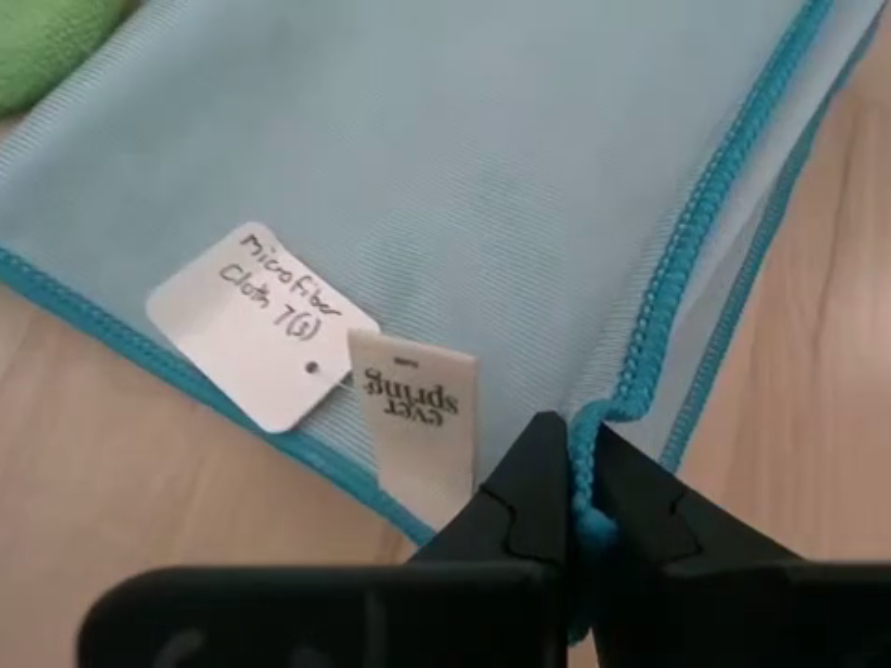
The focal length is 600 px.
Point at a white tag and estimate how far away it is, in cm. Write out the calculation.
Location: (244, 308)
Opposite edges: (195, 258), (331, 388)
Apparent span = sqrt((331 - 195)^2 + (388 - 258)^2) = 188 px
Actual span: about 4.6 cm
Depth = focal length * actual span / apparent span = 600 * 4.6 / 188 = 14.7 cm
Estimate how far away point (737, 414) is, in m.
0.19
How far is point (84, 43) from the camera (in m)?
0.14
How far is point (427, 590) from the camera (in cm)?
3.5
